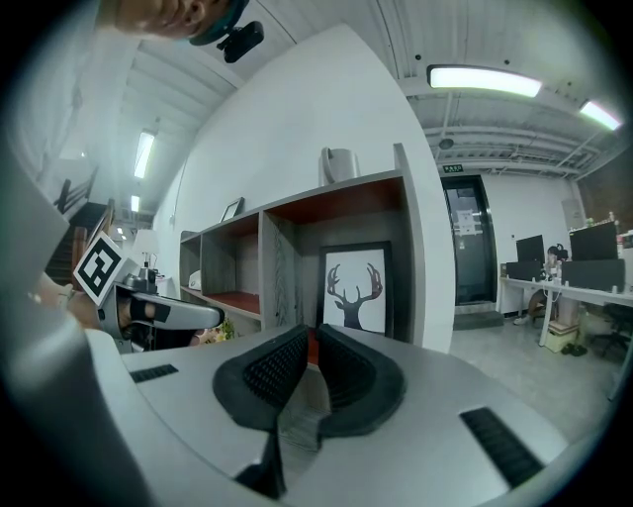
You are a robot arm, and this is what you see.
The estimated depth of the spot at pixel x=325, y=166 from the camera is 22.2 centimetres.
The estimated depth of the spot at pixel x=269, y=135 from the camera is 50.2 centimetres.
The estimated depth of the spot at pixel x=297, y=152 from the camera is 42.1 centimetres.
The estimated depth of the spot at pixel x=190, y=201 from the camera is 92.5 centimetres.
